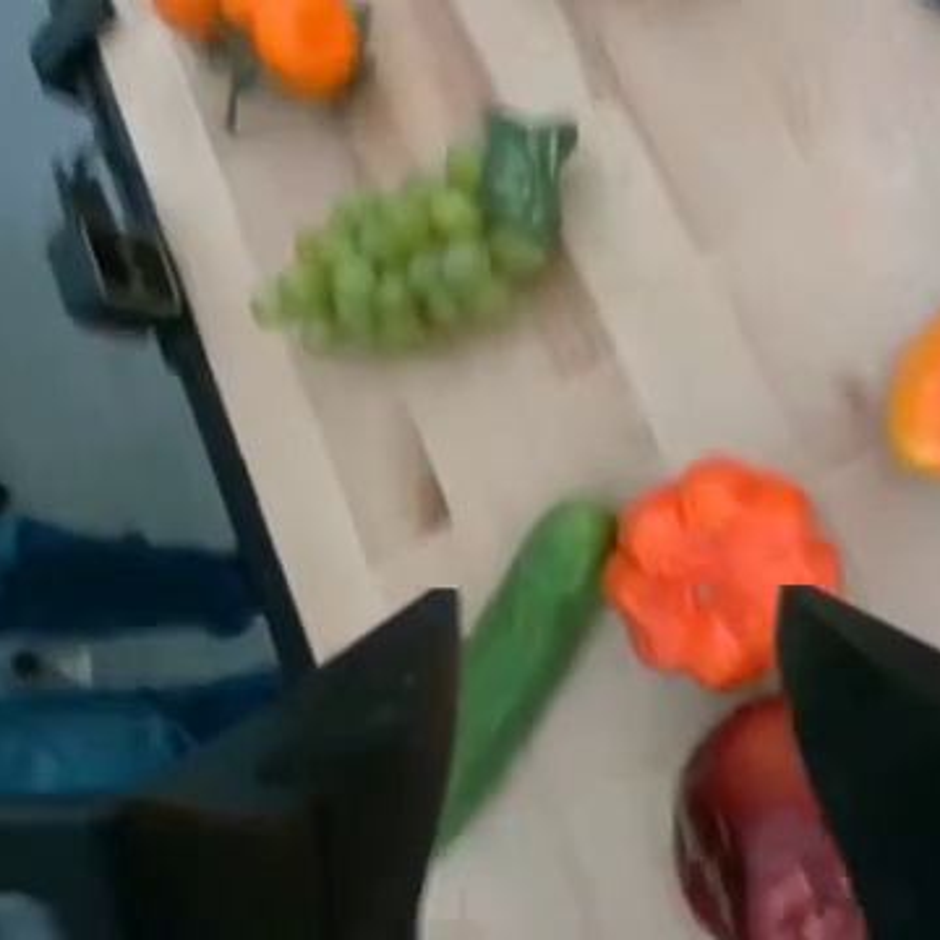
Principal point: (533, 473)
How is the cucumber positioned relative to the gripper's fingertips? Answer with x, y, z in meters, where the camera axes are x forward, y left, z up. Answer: 0.200, 0.010, -0.035
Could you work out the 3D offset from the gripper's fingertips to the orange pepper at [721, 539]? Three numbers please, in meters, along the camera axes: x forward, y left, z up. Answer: 0.153, -0.047, -0.001
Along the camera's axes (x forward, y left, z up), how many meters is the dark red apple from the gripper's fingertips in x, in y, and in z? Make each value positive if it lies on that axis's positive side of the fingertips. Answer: 0.118, -0.050, -0.088
